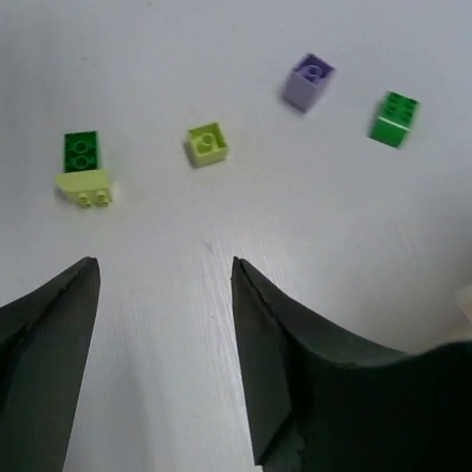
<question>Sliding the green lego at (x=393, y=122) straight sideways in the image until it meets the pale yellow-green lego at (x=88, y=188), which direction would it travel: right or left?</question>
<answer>left</answer>
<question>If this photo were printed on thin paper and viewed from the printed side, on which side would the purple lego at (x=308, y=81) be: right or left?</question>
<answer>right</answer>
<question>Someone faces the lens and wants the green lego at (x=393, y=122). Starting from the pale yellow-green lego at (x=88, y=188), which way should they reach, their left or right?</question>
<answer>left</answer>
